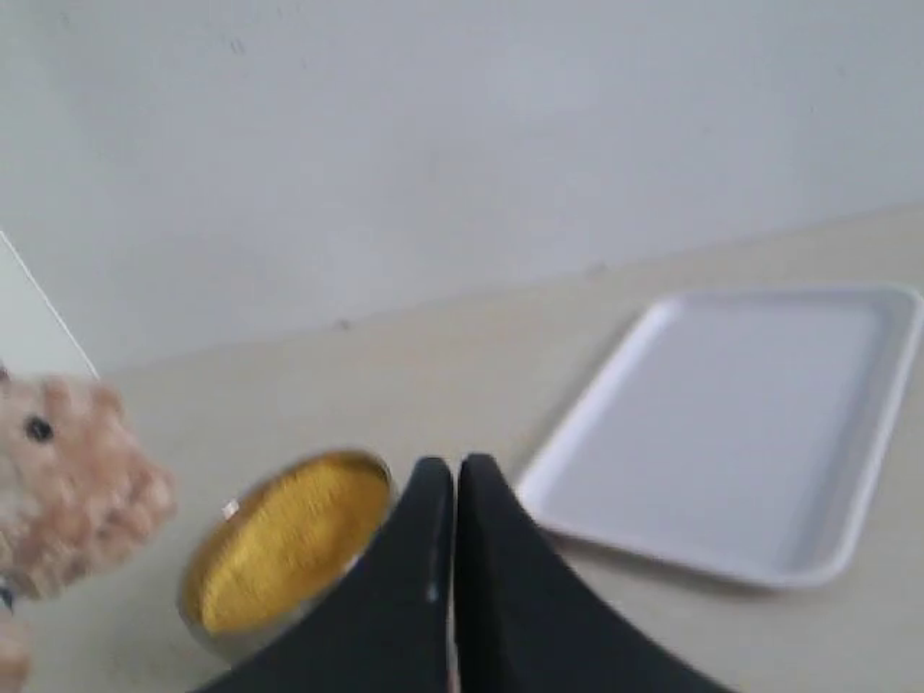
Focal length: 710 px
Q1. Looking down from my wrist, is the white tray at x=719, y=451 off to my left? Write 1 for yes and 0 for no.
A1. 0

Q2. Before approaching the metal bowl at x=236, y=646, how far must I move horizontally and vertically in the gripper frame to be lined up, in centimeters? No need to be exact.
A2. 11 cm left, 22 cm down

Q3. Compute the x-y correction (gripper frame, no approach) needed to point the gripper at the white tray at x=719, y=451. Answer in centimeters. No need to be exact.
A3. 16 cm right, 16 cm down

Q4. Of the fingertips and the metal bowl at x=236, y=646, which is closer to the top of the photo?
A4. the fingertips

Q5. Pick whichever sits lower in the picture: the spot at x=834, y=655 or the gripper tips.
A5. the spot at x=834, y=655

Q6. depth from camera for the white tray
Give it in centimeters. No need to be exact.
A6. 43 cm

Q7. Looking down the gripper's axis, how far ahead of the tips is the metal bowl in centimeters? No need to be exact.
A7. 19 cm

